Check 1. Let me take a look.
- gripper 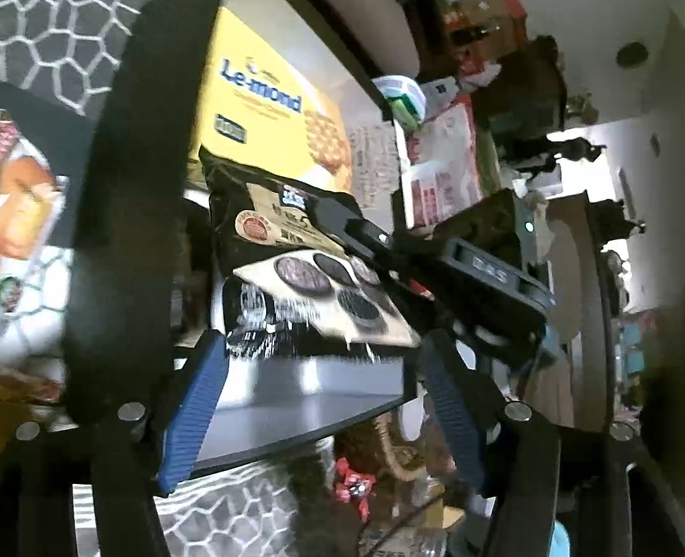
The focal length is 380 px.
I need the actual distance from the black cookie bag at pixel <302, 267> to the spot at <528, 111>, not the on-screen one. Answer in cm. Around 258.8 cm
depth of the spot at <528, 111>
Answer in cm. Around 213.6 cm
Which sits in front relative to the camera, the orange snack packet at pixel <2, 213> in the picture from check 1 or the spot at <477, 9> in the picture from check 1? The orange snack packet at pixel <2, 213> in the picture from check 1
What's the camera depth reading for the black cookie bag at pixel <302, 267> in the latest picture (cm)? Around 15.9 cm
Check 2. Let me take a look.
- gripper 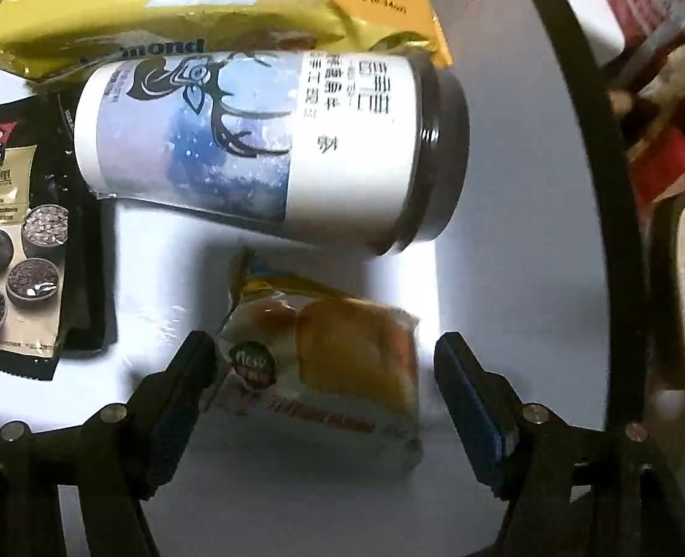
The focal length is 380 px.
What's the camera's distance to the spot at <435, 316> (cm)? Around 19.1 cm
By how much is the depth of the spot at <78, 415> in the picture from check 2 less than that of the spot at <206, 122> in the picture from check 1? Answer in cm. 8.7 cm
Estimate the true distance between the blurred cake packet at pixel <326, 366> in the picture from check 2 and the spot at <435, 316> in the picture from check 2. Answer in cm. Around 8.3 cm
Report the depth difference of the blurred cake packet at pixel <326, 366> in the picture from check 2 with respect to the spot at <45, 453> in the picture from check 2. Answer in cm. Around 6.9 cm
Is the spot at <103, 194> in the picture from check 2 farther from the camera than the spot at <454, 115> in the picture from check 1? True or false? False
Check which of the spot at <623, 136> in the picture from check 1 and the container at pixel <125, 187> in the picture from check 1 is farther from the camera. The spot at <623, 136> in the picture from check 1
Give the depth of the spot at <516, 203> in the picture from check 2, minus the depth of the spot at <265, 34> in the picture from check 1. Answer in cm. -14.6 cm
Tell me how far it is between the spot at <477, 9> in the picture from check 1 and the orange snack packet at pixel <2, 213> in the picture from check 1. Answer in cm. Around 219.9 cm
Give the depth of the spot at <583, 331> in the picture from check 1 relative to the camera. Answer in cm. Around 157.6 cm
